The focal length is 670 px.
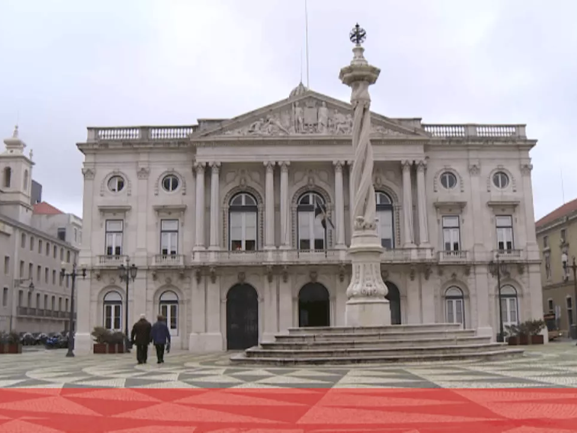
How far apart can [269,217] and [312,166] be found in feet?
14.2

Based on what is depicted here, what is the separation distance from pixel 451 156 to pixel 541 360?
77.7 ft

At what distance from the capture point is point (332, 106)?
40.2 m

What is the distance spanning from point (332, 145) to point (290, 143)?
2468 mm

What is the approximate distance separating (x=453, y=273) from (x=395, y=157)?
777cm

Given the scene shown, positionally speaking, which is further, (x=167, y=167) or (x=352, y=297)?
(x=167, y=167)

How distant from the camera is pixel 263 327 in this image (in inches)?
1514

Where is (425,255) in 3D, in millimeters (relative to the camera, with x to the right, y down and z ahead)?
(7956, 2257, 38278)

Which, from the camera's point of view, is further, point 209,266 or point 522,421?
point 209,266

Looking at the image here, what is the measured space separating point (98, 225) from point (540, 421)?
35.2 m

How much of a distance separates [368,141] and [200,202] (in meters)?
18.4

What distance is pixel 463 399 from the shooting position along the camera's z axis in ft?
33.6

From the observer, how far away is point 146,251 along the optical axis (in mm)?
39879

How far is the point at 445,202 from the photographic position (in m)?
40.2

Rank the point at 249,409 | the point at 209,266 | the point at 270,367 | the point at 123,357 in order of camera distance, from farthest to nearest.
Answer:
the point at 209,266
the point at 123,357
the point at 270,367
the point at 249,409

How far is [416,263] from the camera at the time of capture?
38.1 meters

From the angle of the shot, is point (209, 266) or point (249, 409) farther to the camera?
point (209, 266)

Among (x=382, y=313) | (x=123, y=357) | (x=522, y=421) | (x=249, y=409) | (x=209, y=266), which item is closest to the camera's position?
(x=522, y=421)

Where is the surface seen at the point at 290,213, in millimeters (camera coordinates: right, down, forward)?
(148, -182, 39988)

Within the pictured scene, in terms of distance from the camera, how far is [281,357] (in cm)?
1864

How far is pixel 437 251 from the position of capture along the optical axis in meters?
39.7

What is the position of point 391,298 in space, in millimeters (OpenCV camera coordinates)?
(6062, 4820, 39125)

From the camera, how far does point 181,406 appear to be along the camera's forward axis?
33.6ft
